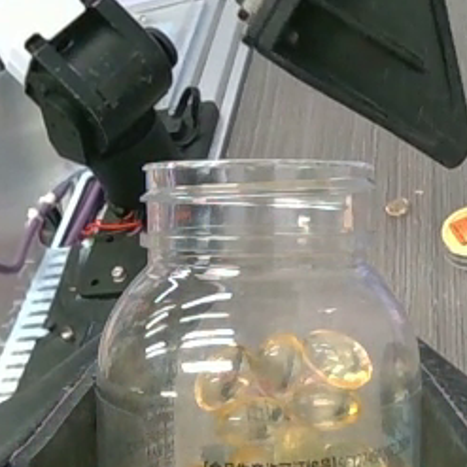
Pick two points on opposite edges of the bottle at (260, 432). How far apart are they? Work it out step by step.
True size ~ 4.6 cm
Edges: (99, 432), (418, 432)
Size in the image = 418 - 99 = 319 px
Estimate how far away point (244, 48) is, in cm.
67.3
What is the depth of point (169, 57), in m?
0.499
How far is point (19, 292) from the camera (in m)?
0.545
